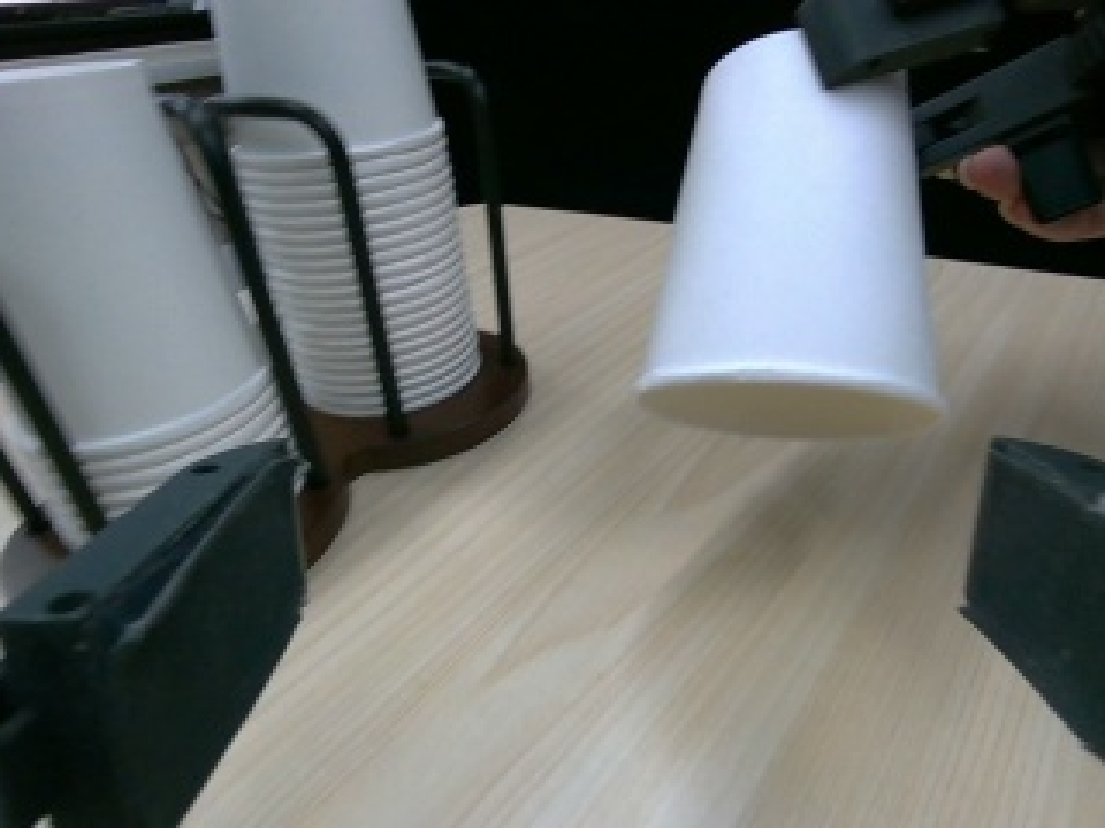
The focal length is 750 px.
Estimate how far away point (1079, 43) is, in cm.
21.2
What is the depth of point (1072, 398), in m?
0.289
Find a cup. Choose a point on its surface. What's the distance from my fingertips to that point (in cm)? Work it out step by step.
Where the fingertips would meet: pixel (640, 464), depth ≈ 11.4 cm
Cup: pixel (792, 326), depth ≈ 16.4 cm
Ahead = object depth - fingertip depth = 16.4 - 11.4 = 5.0 cm
Right of the fingertips ≈ 3.8 cm
Down from the fingertips ≈ -2.7 cm
Total distance = √(ahead² + right² + down²) = √(5.0² + 3.8² + (-2.7)²) = 6.8 cm
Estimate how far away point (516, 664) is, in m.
0.196
